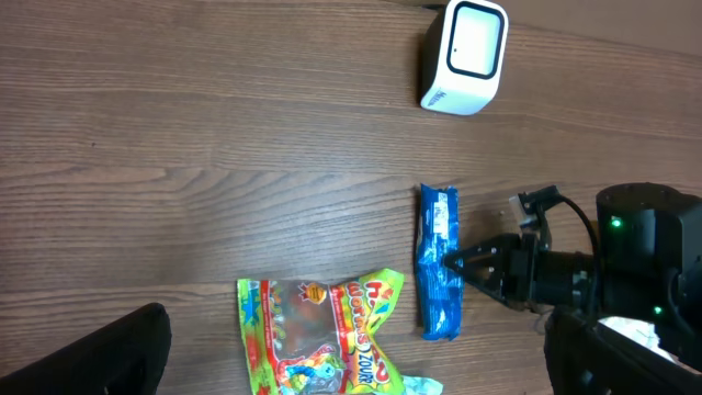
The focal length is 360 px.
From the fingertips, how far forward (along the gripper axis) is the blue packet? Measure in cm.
Around 25.6 cm forward.
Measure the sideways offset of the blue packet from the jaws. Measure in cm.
That's 10.1 cm right.
